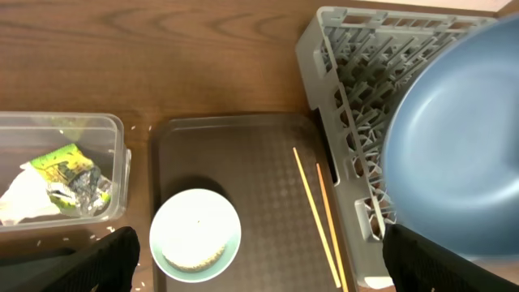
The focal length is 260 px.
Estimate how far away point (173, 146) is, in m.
0.43
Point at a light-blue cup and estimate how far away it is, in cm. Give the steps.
Position in the image: (195, 198)
Edges: (151, 224), (238, 246)
Apparent size = sqrt((238 - 151)**2 + (246 - 224)**2) = 90 px
Real size ~ 12.1 cm
Depth = focal length * real size / apparent size = 260 * 12.1 / 90 = 35.0 cm
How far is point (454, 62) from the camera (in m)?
0.22
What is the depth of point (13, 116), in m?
0.30
